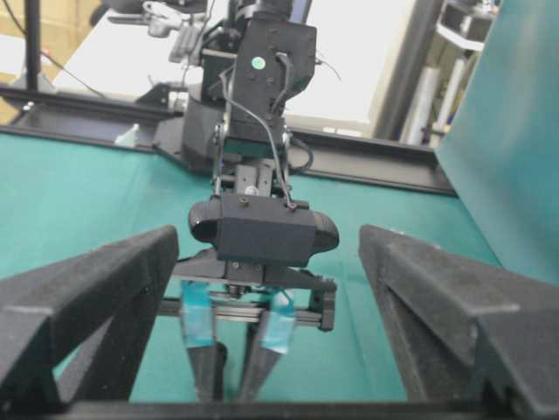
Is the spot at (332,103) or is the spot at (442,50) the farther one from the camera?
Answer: the spot at (442,50)
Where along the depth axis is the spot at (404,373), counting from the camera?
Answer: 12 centimetres
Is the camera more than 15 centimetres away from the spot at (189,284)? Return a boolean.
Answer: true
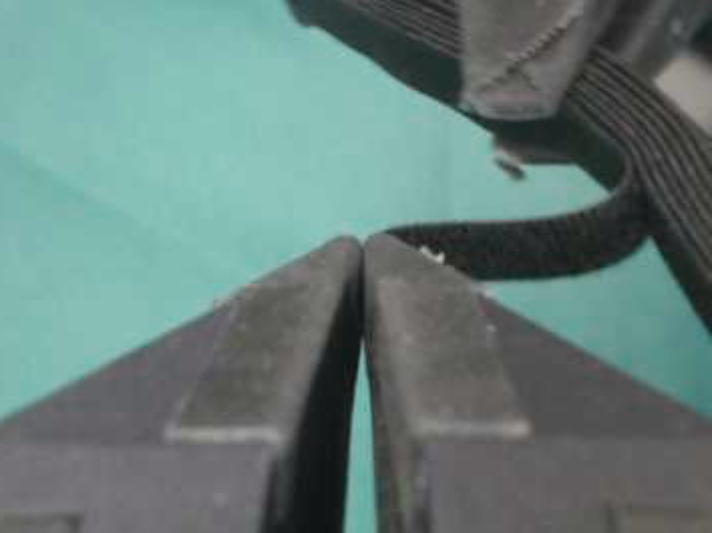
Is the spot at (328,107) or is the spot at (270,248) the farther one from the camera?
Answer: the spot at (328,107)
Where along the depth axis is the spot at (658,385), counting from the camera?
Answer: 55 centimetres
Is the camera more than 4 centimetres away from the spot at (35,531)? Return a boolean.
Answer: true
